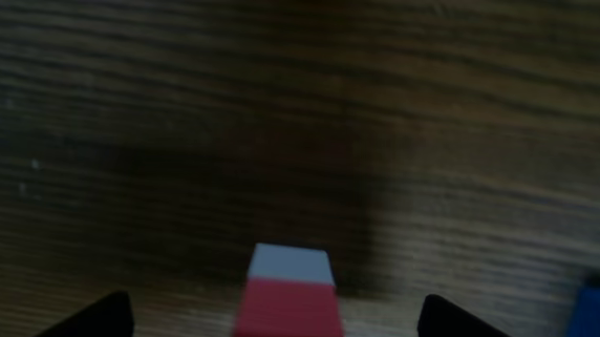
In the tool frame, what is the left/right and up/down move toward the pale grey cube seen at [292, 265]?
Needs 0.5 cm right and 0.4 cm up to point at the pale grey cube seen at [292, 265].
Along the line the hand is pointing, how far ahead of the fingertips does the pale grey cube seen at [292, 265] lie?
About 1.8 cm.
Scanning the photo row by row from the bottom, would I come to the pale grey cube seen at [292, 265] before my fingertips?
No.
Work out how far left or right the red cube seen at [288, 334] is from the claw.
It's 0.5 cm right.
